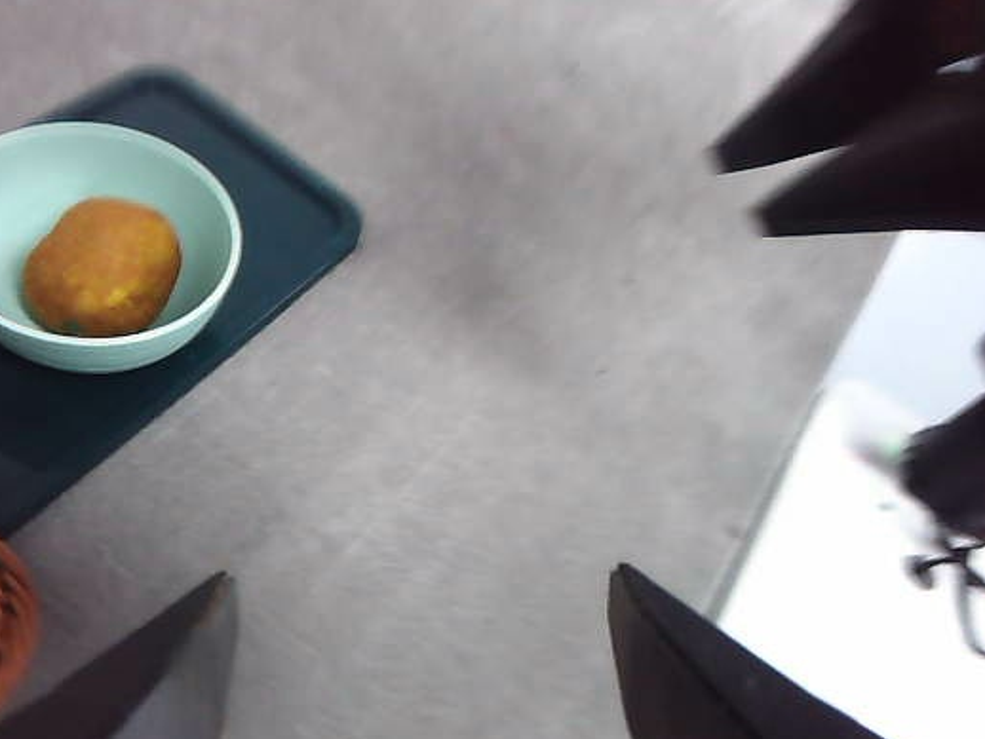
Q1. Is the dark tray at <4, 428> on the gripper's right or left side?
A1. The dark tray at <4, 428>? left.

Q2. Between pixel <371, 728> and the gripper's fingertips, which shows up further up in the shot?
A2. The gripper's fingertips are further up in the shot.

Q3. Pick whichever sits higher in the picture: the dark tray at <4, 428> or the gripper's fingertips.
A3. In the picture, the dark tray at <4, 428> appears higher than the gripper's fingertips.

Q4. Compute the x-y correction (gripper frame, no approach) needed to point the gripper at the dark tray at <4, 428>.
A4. Shift 0.178 meters to the left and 0.073 meters down.

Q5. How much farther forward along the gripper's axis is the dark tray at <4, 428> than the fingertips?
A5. Looks like 0.229 meters.

